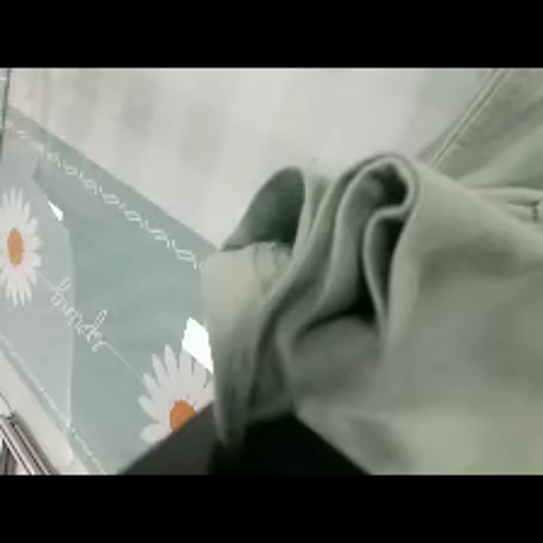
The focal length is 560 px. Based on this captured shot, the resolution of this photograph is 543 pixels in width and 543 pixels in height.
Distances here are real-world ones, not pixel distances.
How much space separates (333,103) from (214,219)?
0.363ft

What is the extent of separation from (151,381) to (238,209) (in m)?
0.170

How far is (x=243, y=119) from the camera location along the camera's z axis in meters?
0.328

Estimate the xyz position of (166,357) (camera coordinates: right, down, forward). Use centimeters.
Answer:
(-5.3, 4.2, 42.0)

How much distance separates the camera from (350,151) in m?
0.276

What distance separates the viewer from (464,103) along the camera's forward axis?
0.760ft

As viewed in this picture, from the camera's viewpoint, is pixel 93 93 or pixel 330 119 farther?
pixel 93 93

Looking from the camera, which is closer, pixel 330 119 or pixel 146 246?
pixel 330 119

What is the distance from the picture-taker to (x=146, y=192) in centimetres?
41.2

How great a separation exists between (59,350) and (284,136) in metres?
0.355

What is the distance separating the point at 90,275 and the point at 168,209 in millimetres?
134

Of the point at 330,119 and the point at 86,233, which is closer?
the point at 330,119

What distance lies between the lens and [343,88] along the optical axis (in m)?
0.275

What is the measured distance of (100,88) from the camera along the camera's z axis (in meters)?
0.443

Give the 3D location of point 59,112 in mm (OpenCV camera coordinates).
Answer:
(-159, -170, 501)

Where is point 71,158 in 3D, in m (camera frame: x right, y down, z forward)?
(-0.146, -0.127, 0.494)

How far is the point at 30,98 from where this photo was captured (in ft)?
1.783

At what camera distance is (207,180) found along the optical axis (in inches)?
14.17

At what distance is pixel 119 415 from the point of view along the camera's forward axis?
1.587 feet

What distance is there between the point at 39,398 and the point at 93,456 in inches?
4.81

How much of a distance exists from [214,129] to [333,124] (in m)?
0.093
